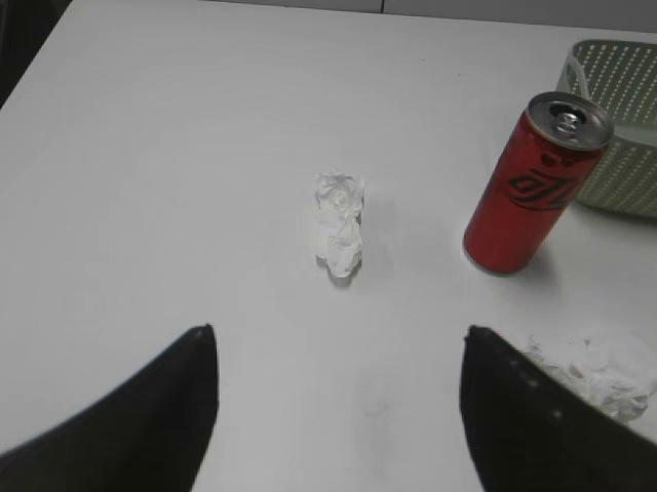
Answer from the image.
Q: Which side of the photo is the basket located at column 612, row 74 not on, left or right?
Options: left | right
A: left
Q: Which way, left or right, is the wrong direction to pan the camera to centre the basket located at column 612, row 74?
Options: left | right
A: left
